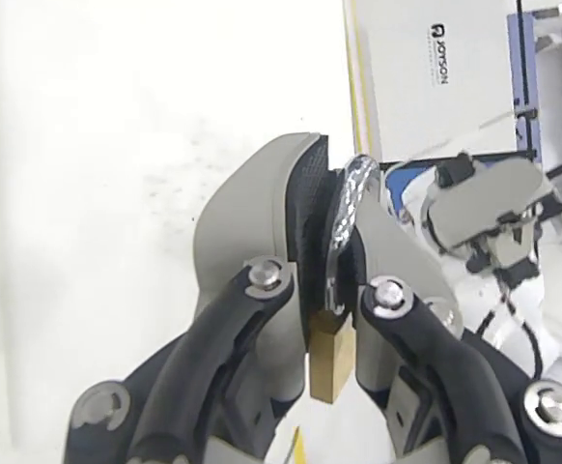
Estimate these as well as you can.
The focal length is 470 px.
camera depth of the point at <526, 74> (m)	2.8
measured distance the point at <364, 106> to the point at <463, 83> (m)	0.7
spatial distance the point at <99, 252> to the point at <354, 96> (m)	3.2
